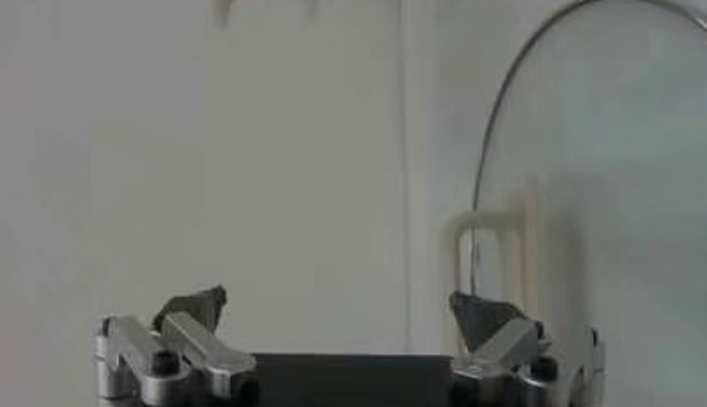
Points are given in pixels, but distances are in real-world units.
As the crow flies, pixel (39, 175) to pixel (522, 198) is 50.8 centimetres.
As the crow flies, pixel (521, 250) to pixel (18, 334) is 51.6 centimetres.
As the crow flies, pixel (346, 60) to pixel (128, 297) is 35.8 centimetres.
